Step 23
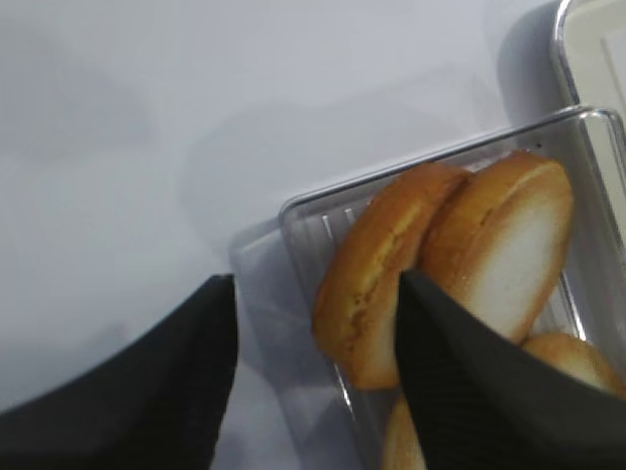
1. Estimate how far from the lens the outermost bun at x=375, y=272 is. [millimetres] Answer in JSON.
{"answer_mm": 175}
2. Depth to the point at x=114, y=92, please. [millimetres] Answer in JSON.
{"answer_mm": 238}
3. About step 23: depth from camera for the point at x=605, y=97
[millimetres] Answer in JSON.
{"answer_mm": 237}
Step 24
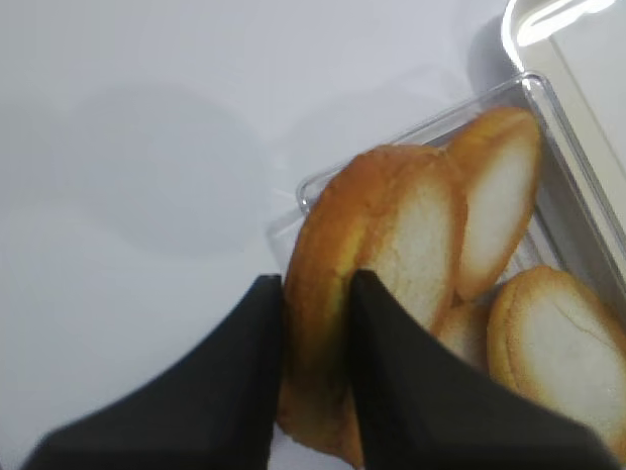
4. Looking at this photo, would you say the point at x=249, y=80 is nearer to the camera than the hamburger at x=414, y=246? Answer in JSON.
{"answer": false}
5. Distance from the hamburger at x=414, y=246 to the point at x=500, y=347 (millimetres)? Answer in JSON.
{"answer_mm": 127}
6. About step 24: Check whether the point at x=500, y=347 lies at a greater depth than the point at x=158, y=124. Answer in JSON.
{"answer": false}
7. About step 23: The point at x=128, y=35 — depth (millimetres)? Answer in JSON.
{"answer_mm": 233}
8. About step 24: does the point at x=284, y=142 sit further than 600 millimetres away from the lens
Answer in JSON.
{"answer": false}
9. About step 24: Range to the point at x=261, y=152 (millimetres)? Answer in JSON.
{"answer_mm": 311}
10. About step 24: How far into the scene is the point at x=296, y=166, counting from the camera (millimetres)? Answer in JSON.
{"answer_mm": 308}
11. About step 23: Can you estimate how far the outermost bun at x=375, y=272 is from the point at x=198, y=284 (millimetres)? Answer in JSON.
{"answer_mm": 116}
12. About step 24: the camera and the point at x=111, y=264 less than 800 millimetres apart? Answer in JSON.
{"answer": true}
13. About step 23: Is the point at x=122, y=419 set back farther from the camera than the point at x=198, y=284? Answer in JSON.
{"answer": false}
